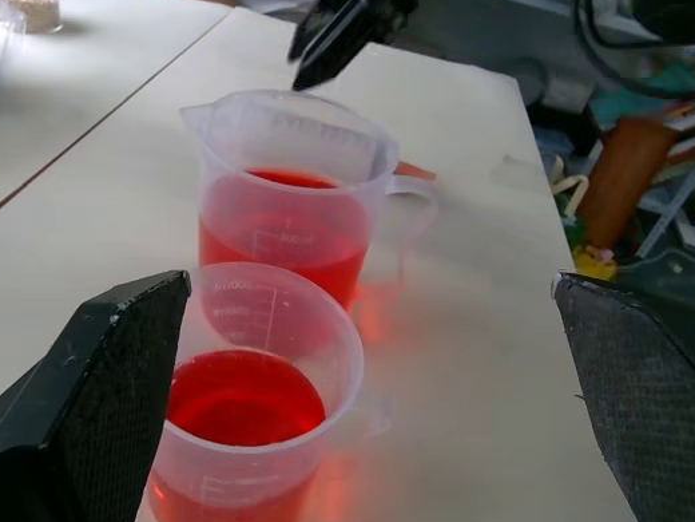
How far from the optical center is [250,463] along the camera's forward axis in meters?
0.140

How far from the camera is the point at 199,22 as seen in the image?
0.602m

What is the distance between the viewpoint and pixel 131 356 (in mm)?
72

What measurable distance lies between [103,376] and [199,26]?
620 millimetres

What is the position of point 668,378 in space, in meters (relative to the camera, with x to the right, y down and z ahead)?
(0.041, 0.015, 0.069)

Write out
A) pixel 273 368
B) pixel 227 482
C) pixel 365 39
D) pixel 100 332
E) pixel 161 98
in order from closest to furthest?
pixel 100 332, pixel 227 482, pixel 273 368, pixel 365 39, pixel 161 98

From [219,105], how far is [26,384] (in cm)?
21.0

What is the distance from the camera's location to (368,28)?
297mm

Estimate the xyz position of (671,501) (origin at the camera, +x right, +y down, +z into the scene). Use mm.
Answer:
(41, 31, 69)

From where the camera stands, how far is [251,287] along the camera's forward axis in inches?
7.50

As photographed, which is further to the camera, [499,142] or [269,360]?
[499,142]

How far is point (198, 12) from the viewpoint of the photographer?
2.065 ft

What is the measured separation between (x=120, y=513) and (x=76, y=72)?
47.6 centimetres

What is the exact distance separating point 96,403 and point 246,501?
11.1 centimetres

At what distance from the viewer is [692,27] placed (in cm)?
27.6

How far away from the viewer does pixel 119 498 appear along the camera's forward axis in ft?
0.224

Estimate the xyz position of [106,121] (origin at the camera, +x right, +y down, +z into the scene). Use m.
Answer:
(-0.188, -0.109, 0.398)

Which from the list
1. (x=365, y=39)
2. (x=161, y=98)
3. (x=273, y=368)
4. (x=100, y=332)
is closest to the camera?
(x=100, y=332)

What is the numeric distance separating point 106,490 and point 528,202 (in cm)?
42.5

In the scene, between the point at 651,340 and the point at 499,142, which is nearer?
the point at 651,340

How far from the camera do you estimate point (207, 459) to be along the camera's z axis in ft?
0.447

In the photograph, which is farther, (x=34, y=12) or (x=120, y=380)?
(x=34, y=12)

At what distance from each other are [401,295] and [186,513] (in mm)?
181
